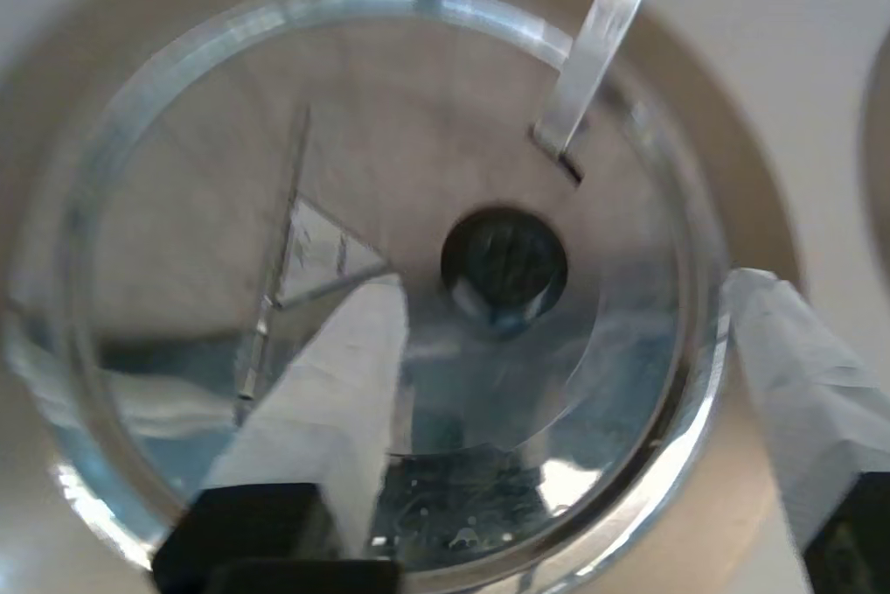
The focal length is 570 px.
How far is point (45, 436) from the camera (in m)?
0.177
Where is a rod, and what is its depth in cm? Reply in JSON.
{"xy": [582, 78], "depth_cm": 21.8}
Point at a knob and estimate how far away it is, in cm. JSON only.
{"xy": [504, 266], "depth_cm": 19.6}
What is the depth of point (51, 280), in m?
0.188
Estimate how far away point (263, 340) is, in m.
0.195
